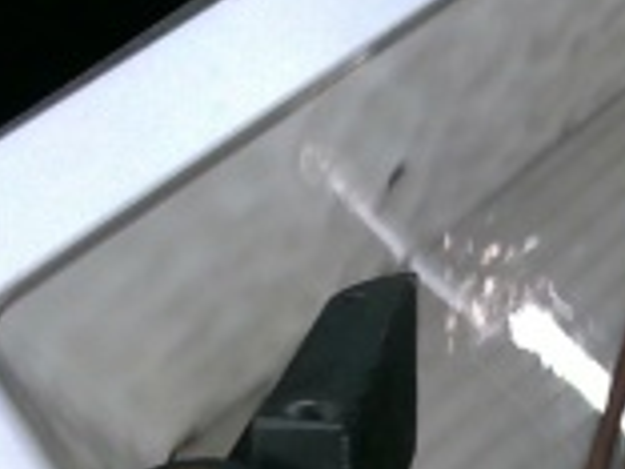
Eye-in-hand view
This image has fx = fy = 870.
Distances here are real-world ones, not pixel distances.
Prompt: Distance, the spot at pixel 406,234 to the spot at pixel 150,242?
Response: about 7.7 centimetres

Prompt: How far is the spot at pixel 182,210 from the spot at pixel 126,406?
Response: about 5.5 centimetres

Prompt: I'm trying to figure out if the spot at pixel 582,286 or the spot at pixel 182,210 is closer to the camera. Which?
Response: the spot at pixel 182,210

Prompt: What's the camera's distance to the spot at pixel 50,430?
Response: about 17.3 centimetres

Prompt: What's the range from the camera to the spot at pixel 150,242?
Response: about 19.7 centimetres

